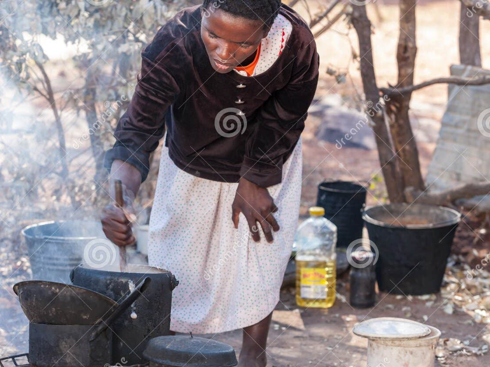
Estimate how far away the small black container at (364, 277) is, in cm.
514.5
